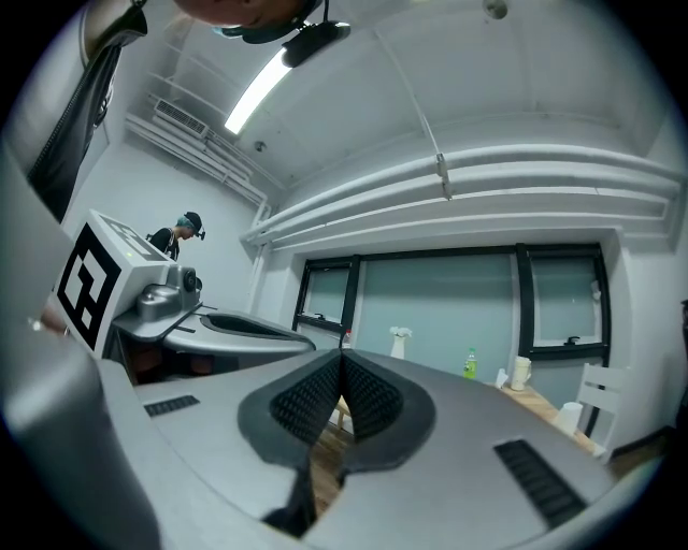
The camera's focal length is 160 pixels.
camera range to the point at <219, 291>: 2130mm
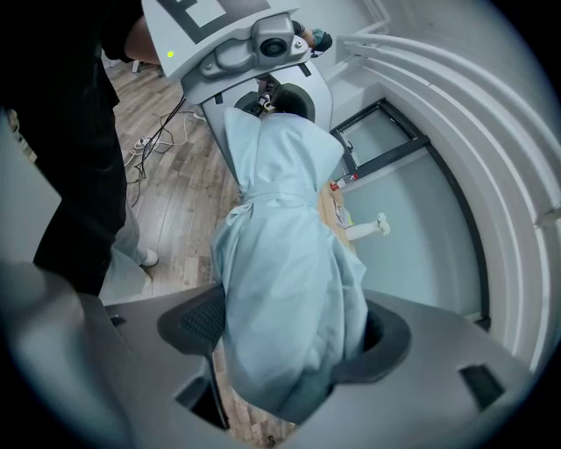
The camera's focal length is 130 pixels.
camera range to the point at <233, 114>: 75mm
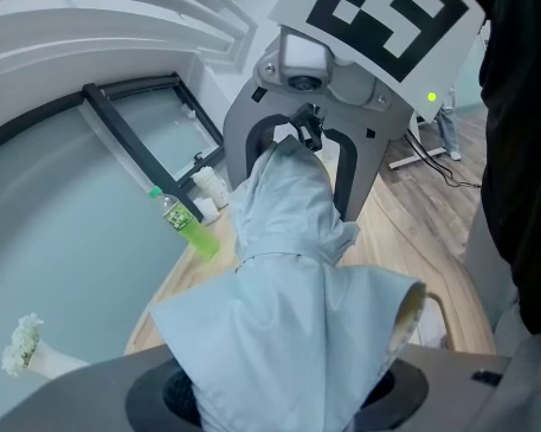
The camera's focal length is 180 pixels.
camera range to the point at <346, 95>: 91mm
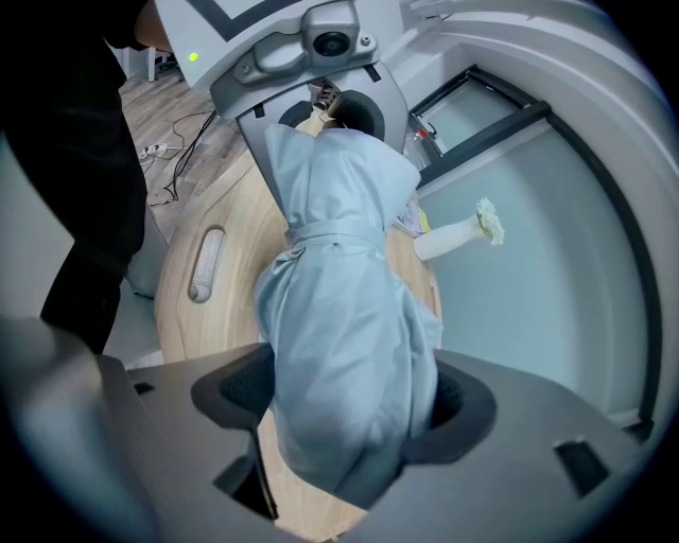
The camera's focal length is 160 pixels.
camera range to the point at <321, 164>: 81mm
